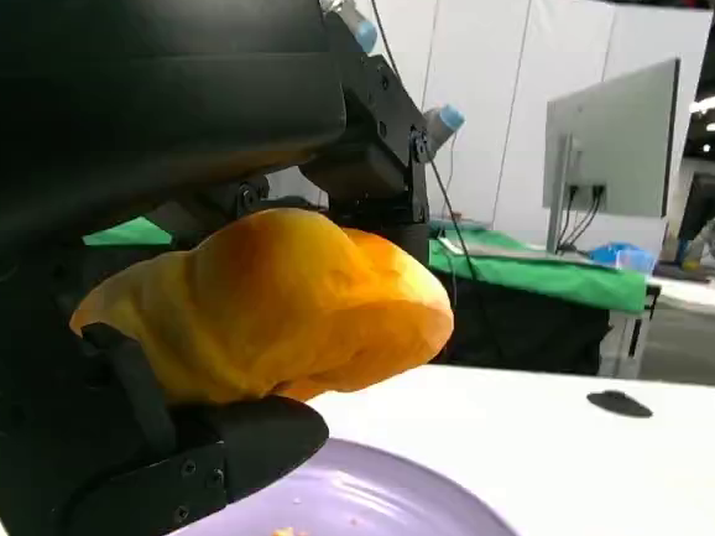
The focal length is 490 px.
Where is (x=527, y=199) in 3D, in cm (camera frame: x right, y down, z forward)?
(71.9, -28.9, 206.6)

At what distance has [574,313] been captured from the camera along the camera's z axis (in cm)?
81.2

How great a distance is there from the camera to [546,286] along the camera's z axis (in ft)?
2.61

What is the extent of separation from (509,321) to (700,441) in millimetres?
403

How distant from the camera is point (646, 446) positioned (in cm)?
38.4

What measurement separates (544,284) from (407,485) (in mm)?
611

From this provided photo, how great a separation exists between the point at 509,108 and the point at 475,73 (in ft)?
0.65

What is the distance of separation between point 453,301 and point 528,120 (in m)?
1.51

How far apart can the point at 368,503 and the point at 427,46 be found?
1.98 m

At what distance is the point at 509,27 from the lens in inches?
77.38

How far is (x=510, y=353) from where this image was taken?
812mm

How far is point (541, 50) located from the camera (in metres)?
1.99

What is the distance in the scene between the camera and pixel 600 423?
1.374 feet

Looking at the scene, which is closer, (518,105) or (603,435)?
(603,435)

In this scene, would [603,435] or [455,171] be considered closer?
[603,435]

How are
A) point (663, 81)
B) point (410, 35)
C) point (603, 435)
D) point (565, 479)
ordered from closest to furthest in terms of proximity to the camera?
point (565, 479) < point (603, 435) < point (663, 81) < point (410, 35)

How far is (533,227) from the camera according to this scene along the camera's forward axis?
208.0 centimetres

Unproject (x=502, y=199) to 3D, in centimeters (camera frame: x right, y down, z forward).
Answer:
(61.0, -28.7, 205.5)

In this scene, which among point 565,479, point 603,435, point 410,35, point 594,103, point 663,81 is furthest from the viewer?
point 410,35

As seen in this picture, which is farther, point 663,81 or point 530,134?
point 530,134

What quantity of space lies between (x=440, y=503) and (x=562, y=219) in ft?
4.29

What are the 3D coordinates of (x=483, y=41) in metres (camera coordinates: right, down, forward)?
(0.506, -0.916, 1.962)

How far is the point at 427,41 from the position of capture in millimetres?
1935
